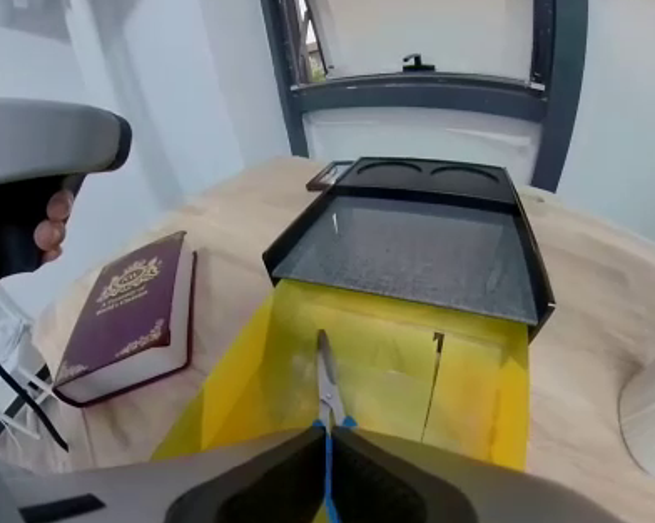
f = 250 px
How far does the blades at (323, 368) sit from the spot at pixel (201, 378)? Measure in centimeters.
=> 11.7 centimeters
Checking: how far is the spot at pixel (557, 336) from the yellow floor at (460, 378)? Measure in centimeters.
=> 11.5 centimeters
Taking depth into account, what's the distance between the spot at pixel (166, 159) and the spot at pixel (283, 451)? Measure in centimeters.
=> 100.3 centimeters
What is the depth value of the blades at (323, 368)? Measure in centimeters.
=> 18.5 centimeters
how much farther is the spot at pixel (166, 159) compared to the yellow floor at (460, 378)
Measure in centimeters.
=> 63.0 centimeters
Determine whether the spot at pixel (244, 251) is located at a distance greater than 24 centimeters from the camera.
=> yes
